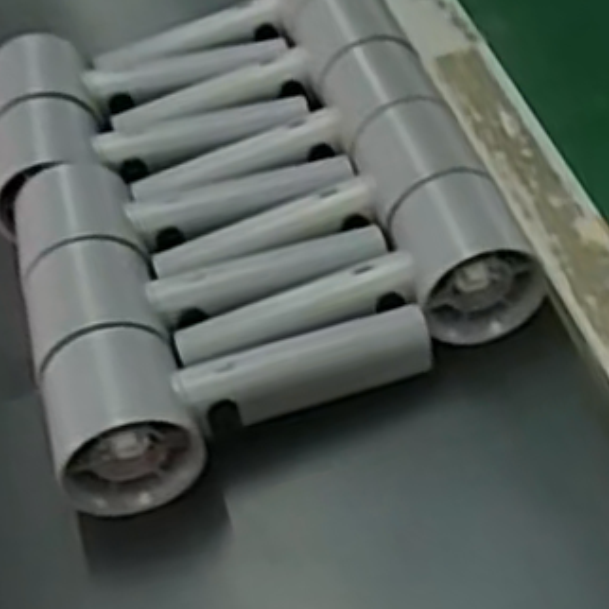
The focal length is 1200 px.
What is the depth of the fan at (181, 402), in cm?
50.2
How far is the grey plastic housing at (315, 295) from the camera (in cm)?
52.8
